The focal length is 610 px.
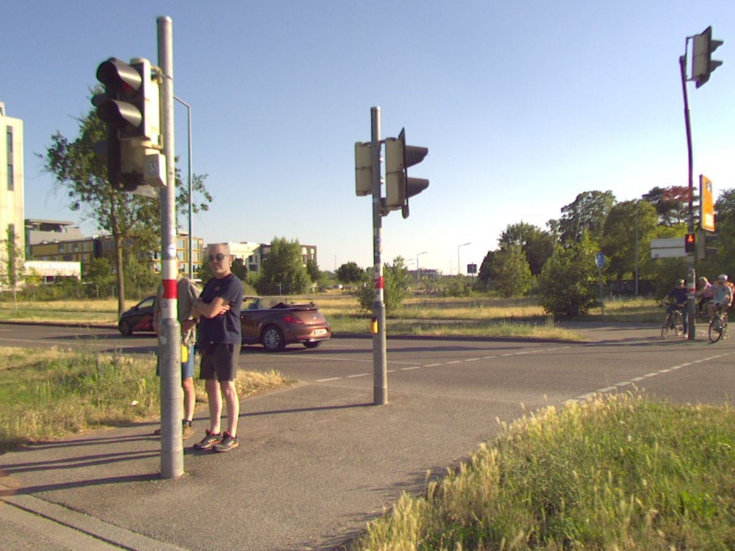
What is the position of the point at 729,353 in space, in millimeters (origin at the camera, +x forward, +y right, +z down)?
(12011, 7428, 1548)

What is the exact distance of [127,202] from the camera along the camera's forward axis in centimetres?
3223

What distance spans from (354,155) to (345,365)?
4276mm

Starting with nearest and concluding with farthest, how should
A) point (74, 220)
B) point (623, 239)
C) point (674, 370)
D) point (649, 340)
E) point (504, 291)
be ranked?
point (674, 370) < point (649, 340) < point (74, 220) < point (504, 291) < point (623, 239)

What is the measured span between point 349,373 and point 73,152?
22606 millimetres

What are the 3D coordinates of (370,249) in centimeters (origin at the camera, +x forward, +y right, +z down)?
(730, 5, -30)

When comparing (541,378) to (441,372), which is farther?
(441,372)

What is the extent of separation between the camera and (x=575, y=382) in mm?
8182

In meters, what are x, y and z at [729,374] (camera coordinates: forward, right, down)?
(8.69, 5.38, 1.43)

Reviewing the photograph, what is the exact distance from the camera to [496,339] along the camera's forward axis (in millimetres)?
17031

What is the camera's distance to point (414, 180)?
23.1ft

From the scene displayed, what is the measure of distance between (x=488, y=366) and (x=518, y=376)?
1.42m

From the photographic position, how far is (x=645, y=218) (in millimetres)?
75258

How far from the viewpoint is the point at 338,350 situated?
547 inches

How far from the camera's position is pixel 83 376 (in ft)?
28.9

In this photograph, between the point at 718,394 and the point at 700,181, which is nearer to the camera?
the point at 718,394

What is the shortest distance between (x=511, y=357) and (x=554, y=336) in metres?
6.56

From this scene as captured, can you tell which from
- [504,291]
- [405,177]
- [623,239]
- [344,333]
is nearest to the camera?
[405,177]

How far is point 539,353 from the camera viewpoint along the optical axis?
503 inches

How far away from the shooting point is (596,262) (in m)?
23.1

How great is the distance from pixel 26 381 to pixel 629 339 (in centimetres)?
1425

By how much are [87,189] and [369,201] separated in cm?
2910

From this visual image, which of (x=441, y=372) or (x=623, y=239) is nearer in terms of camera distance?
(x=441, y=372)
